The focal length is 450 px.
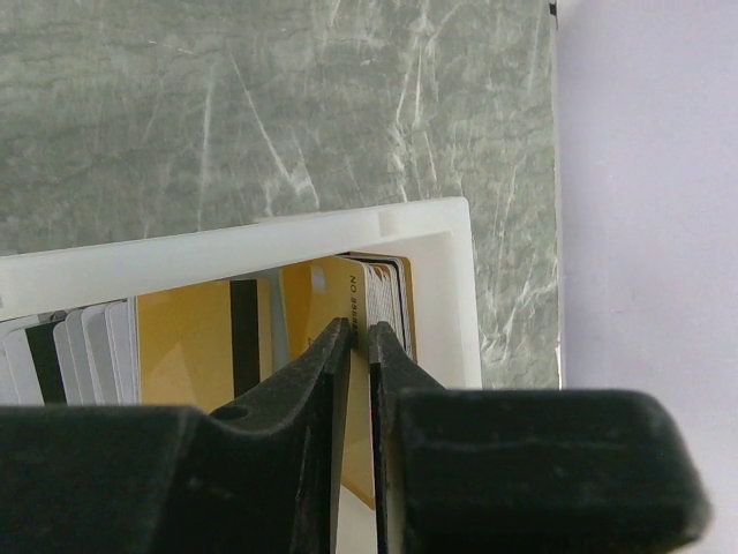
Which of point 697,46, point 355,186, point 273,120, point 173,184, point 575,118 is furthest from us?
point 575,118

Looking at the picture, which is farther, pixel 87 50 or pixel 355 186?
pixel 355 186

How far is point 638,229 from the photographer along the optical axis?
0.34 meters

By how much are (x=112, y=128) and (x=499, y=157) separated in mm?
213

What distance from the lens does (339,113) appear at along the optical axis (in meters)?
0.21

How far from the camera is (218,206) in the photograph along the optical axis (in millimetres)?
176

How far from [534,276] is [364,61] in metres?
0.18

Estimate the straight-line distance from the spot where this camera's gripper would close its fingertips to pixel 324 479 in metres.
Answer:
0.07

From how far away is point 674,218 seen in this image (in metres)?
0.32

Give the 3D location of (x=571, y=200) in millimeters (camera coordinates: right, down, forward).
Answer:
(163, -62, 380)

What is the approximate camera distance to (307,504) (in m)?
0.06

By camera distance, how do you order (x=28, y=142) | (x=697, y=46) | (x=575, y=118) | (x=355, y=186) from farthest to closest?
1. (x=575, y=118)
2. (x=697, y=46)
3. (x=355, y=186)
4. (x=28, y=142)

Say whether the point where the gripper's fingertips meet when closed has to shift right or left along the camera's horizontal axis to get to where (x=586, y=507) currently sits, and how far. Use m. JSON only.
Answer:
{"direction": "right", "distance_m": 0.017}

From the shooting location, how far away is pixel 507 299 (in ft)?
0.97

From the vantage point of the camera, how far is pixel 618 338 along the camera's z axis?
0.36 metres

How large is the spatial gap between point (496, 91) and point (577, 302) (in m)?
0.20

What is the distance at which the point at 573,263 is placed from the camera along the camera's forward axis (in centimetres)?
38.4

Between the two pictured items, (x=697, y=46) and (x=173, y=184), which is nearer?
(x=173, y=184)

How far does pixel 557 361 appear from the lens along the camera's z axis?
0.34 metres

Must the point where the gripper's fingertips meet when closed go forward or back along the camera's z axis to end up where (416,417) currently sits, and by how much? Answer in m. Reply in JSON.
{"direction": "back", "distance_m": 0.116}

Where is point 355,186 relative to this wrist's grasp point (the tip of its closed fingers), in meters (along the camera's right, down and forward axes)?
(-0.007, -0.058, 0.066)

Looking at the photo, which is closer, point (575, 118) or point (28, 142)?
point (28, 142)

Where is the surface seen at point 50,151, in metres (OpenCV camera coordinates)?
(-0.103, -0.038, 0.141)

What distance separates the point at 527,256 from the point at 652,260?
0.11m

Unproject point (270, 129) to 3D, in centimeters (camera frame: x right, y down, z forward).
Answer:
(-4.4, -5.9, 18.7)

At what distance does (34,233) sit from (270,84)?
0.333 ft
